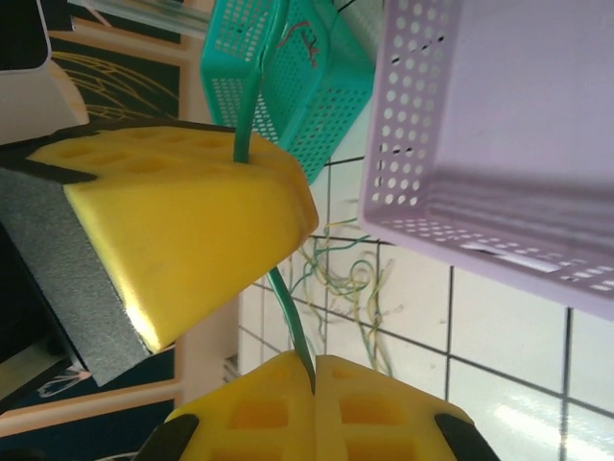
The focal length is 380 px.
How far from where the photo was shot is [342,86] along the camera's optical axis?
39.5 cm

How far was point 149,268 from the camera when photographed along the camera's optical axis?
0.067 metres

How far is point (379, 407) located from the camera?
0.070 meters

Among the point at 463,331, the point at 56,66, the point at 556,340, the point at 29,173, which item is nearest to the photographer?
the point at 29,173

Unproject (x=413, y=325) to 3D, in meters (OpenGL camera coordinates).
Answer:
(0.110, -0.093, -0.390)

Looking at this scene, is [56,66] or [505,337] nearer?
[505,337]

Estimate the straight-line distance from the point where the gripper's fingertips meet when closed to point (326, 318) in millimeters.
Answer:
436

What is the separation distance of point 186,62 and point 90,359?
32.41 inches

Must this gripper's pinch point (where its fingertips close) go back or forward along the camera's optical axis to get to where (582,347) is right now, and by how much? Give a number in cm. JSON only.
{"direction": "forward", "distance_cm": 16.7}

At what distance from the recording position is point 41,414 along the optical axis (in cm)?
64.3

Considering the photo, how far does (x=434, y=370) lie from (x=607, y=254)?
0.186 meters

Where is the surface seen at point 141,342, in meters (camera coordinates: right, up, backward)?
(-0.032, -0.021, -0.073)

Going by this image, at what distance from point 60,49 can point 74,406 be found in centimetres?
64.1

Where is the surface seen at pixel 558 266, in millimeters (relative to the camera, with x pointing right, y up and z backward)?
(153, -19, -228)

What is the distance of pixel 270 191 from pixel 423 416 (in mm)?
46

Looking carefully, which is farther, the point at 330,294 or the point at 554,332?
the point at 330,294

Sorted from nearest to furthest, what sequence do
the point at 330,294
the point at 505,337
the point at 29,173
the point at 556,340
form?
the point at 29,173
the point at 556,340
the point at 505,337
the point at 330,294

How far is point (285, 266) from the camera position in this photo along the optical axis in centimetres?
62.1

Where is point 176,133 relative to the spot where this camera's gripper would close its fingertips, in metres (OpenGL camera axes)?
(-0.037, 0.061, -0.007)

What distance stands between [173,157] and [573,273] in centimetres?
23.1

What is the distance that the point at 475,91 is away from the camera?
0.326 meters

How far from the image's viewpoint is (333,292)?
50.7 cm

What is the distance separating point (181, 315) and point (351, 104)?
1.321ft

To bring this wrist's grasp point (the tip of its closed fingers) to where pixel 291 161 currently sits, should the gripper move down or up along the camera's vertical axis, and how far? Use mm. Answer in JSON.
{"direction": "up", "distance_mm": 49}

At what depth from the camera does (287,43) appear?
0.608 metres

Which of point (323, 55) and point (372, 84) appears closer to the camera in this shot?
point (323, 55)

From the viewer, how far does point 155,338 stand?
0.229ft
